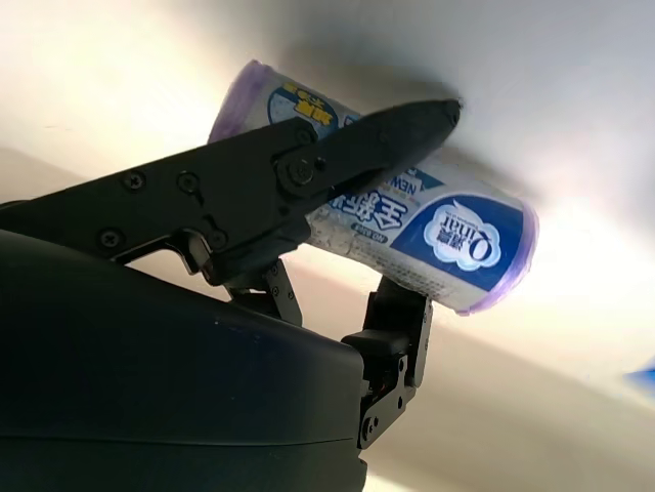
How far back from the lens is the purple-and-white cylindrical packet at [430, 220]? -> Maybe 11.6 cm.
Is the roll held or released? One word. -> Held
Please report the distance between the lens and the surface at [443, 71]. -> Around 12.1 cm.
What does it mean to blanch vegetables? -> Boil briefly, then cool in ice water
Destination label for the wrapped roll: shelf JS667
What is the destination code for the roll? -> The roll should go to shelf JS667.
Tell me the distance from the camera to the surface at [439, 197]. -> Roughly 11.7 cm from the viewpoint.
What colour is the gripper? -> Black
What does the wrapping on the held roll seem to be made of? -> It seems to be made of thin, clear printed plastic.
